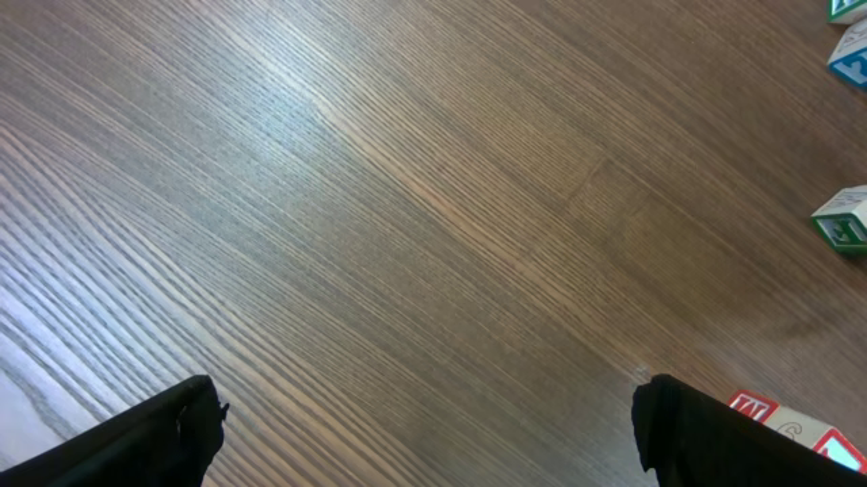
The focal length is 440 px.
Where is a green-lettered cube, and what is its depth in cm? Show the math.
Location: (841, 217)
Edge pixels: (839, 192), (839, 250)
Apparent span = 250 − 192 = 58 px
True span ≈ 3.8 cm
Distance = focal length × true span / apparent span = 440 × 3.8 / 58 = 28.8 cm
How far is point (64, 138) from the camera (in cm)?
26.0
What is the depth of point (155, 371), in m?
0.260
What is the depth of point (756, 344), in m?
0.288
